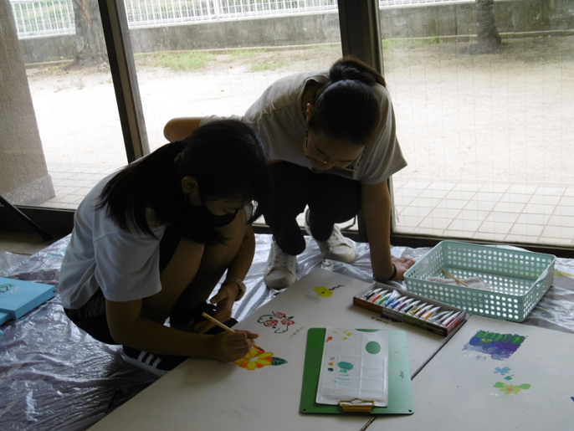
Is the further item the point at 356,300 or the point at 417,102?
the point at 417,102

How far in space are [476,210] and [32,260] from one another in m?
1.85

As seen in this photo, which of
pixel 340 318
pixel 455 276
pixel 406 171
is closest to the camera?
pixel 340 318

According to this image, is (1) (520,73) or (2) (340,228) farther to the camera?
(2) (340,228)

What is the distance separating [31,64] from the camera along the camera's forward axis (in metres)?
2.61

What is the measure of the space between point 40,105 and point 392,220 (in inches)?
73.6

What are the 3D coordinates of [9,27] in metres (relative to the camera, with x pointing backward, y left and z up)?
(-2.58, 1.37, 0.93)

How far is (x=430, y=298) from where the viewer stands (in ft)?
4.91

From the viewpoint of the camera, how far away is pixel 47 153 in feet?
9.05

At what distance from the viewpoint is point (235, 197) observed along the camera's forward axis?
102cm

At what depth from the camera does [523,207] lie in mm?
1961

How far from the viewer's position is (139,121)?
95.7 inches

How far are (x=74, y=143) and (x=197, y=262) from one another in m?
1.69

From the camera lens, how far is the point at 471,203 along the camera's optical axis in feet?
6.68

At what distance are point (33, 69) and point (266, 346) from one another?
6.88 feet

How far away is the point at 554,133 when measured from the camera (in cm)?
185

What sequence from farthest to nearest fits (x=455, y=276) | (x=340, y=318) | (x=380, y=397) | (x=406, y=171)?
(x=406, y=171)
(x=455, y=276)
(x=340, y=318)
(x=380, y=397)

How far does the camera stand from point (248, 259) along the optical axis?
1486 mm

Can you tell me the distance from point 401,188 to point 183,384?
1.30m

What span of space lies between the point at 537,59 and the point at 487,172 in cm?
43

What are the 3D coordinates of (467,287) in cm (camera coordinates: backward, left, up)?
(-146, -50, -20)

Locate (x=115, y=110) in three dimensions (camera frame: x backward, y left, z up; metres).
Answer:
(-2.49, 0.82, 0.50)

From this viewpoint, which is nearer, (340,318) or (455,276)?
(340,318)
